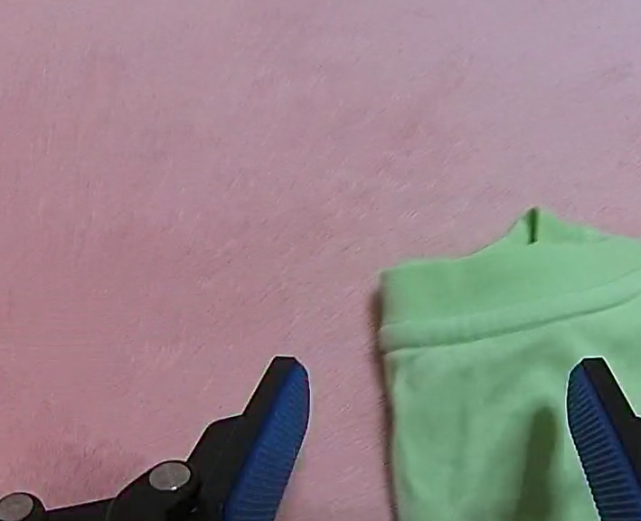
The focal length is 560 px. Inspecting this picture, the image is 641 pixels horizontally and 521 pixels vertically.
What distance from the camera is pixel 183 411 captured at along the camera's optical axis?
0.152 m

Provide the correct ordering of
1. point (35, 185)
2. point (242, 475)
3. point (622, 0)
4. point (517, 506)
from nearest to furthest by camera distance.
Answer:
1. point (242, 475)
2. point (517, 506)
3. point (35, 185)
4. point (622, 0)

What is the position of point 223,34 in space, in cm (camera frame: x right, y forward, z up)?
(-4.6, 23.2, 9.8)

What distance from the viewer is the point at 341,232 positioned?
191 millimetres

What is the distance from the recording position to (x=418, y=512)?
143 mm

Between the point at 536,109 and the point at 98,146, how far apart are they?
0.639 ft

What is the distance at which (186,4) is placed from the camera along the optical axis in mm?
240

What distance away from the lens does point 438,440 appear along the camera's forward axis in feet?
0.498

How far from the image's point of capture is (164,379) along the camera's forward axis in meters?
0.156

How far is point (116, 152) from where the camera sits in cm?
19.2

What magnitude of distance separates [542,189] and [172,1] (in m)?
0.190

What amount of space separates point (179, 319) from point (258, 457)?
7.6 centimetres

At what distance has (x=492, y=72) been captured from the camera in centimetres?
25.2

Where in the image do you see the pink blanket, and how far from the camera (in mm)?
(164,24), 230 mm

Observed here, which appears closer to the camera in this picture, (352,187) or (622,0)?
(352,187)

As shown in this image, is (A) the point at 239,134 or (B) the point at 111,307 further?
(A) the point at 239,134

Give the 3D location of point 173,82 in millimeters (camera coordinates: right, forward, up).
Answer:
(-62, 214, 70)

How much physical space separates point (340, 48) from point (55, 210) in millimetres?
142
